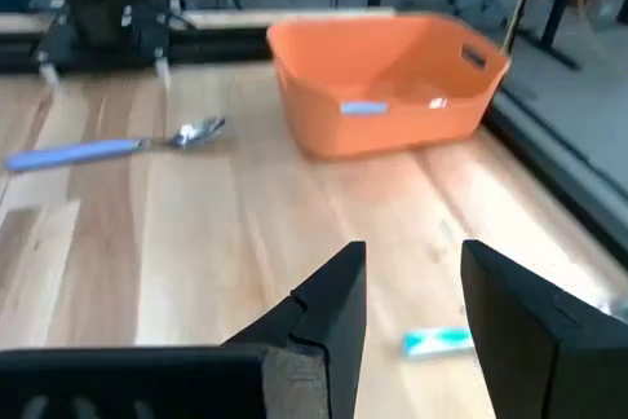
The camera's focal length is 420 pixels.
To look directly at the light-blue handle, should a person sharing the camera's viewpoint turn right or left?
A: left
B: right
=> A
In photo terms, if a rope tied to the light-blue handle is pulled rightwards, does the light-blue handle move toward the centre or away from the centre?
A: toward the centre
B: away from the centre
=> A
